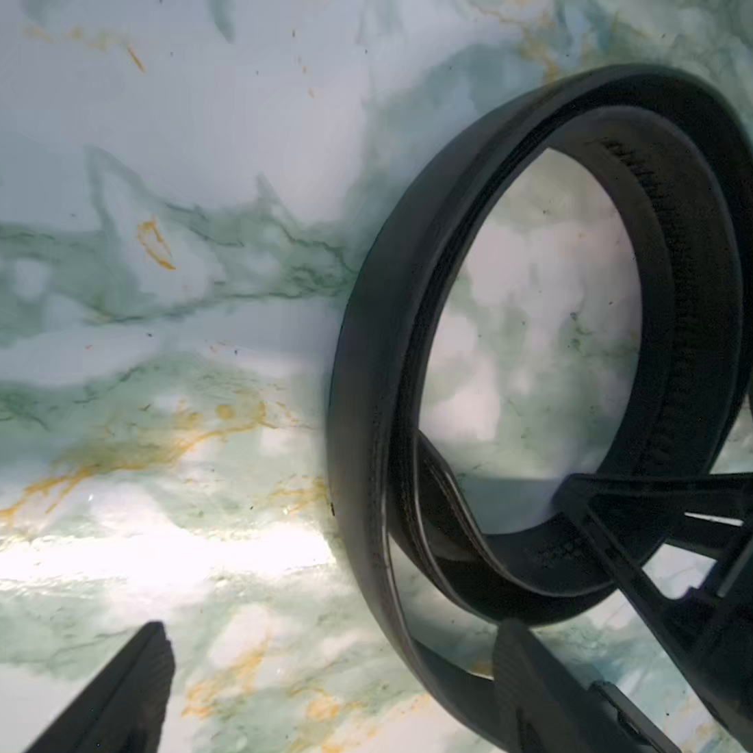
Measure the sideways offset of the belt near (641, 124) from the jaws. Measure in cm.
Something like 9.5 cm right.

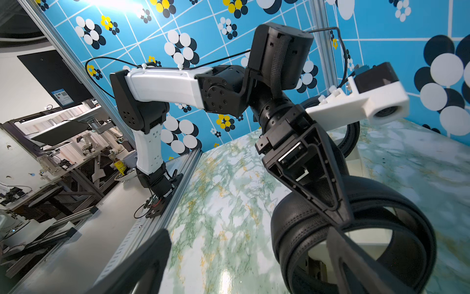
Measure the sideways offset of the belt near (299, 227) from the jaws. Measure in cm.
Something like 4.7 cm right.

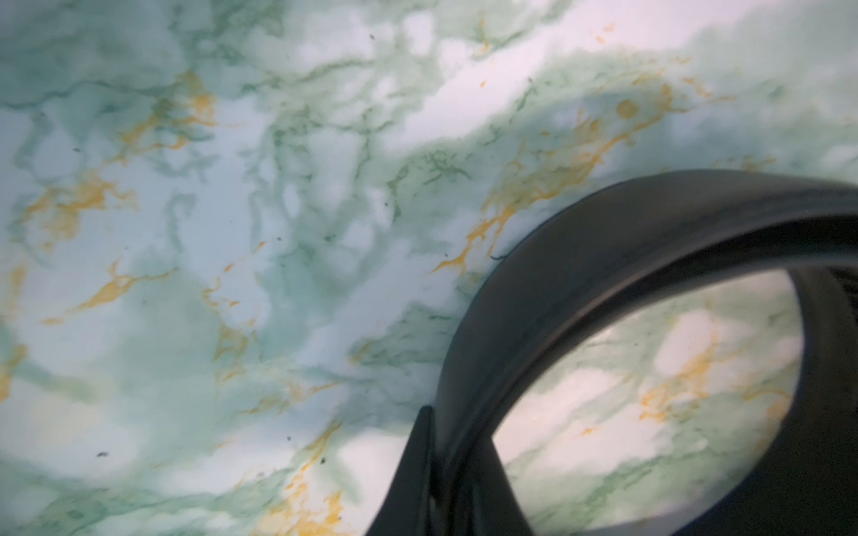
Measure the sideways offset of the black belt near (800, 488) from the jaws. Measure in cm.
Something like 12.9 cm right.

